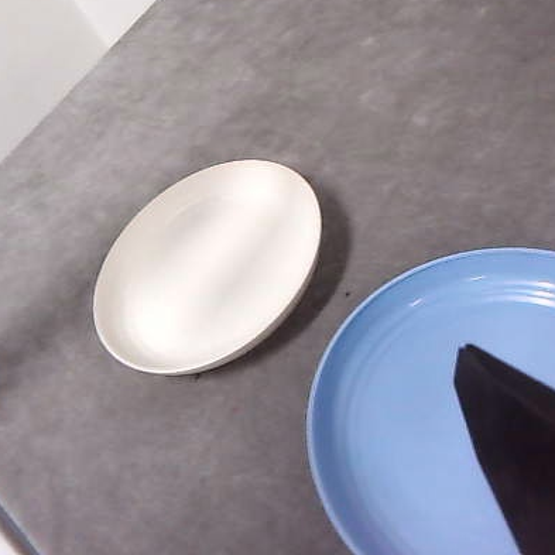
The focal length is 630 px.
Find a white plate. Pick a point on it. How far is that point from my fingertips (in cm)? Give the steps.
Where the fingertips would meet: pixel (226, 367), depth: about 12.3 cm
White plate: pixel (208, 266), depth: about 51.0 cm
Forward = object depth - fingertip depth = 51.0 - 12.3 = 38.7 cm
Right of the fingertips: about -1.2 cm
Down from the fingertips: about 1.2 cm
Total distance = sqrt(forward^2 + right^2 + down^2) = sqrt(38.7^2 + (-1.2)^2 + 1.2^2) = 38.7 cm
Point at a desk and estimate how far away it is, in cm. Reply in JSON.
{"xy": [437, 62], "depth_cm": 55.1}
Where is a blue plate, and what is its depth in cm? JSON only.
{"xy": [401, 400], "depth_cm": 36.6}
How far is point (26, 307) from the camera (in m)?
0.61
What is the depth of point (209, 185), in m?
0.56
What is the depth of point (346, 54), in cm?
62.3
